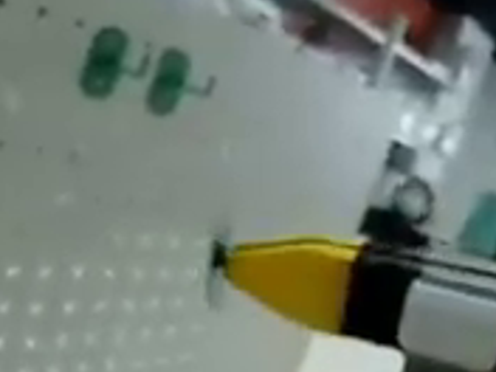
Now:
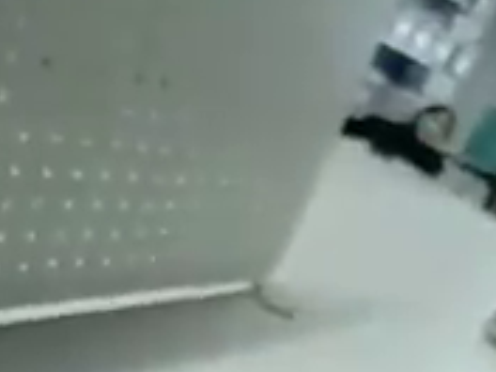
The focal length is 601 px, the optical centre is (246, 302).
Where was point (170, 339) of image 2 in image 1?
out of view
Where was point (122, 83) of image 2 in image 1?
[135, 241]
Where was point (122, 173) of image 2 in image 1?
[138, 328]
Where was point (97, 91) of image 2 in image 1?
[110, 252]
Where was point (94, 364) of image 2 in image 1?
out of view
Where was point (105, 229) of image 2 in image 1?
out of view
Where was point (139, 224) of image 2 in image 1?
out of view
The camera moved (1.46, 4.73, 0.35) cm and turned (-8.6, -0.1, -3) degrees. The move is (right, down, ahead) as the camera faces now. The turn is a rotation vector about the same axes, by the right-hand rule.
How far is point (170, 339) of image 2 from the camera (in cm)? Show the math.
In image 1: out of view, so can't triangulate
Depth ~ 52.0 cm
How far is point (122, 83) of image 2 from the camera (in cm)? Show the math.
In image 1: (135, 241)
Lens distortion: too large to triangulate
Depth ~ 39.7 cm
